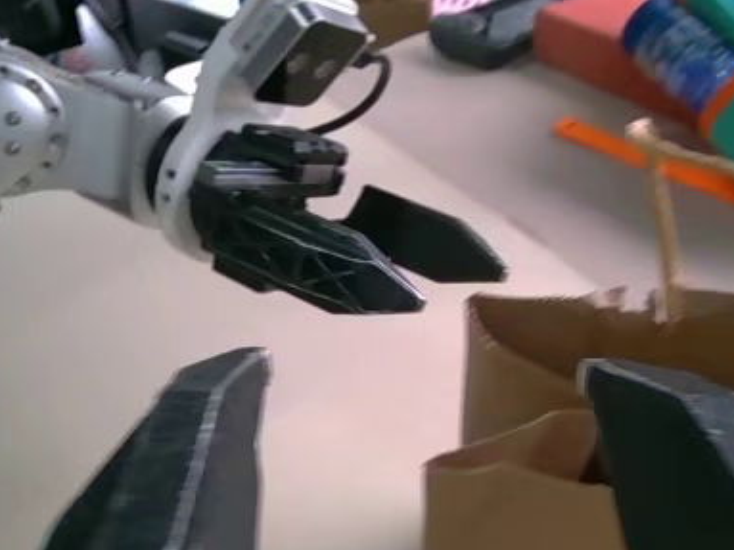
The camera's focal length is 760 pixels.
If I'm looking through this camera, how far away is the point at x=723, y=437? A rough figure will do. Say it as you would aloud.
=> seventy-three millimetres
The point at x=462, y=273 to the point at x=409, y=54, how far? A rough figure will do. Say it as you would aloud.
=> five hundred twenty-three millimetres
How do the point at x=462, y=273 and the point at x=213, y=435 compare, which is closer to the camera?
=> the point at x=213, y=435
